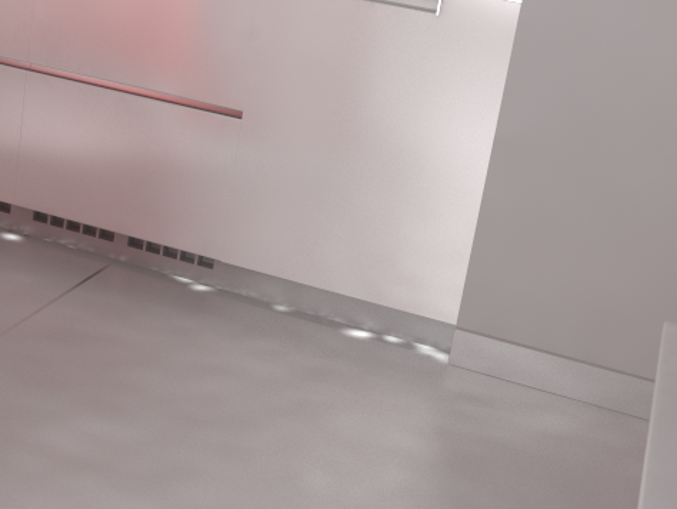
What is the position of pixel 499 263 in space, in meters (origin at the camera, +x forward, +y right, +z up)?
(2.98, 0.37, -0.02)

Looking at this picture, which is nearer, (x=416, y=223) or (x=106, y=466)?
(x=106, y=466)

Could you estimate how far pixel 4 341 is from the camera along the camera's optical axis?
2.75 m

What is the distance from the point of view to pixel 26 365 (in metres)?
2.66

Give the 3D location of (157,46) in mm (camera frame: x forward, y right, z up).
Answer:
(3065, -443, 510)

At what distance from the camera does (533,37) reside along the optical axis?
282 centimetres

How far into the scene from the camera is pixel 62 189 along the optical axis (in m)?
3.25

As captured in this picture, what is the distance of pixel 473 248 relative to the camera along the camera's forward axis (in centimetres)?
299

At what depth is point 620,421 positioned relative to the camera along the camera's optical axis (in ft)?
9.64

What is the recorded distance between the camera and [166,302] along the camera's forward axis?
311cm

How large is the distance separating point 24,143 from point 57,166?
110 mm

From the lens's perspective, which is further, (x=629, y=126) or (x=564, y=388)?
(x=564, y=388)

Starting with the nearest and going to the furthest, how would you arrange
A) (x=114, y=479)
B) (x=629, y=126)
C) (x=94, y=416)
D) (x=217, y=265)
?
1. (x=114, y=479)
2. (x=94, y=416)
3. (x=629, y=126)
4. (x=217, y=265)

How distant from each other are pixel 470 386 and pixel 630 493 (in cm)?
47

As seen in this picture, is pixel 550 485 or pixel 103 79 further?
pixel 103 79

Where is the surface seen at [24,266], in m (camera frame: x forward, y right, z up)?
(3.17, -0.79, -0.03)

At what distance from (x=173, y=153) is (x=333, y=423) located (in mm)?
854

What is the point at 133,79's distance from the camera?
311 cm

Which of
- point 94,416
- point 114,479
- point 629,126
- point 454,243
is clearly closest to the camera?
point 114,479

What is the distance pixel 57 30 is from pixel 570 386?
1.51 meters

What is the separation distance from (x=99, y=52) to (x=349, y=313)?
903mm

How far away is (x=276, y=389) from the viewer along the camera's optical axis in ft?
9.09

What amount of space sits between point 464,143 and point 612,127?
12.7 inches
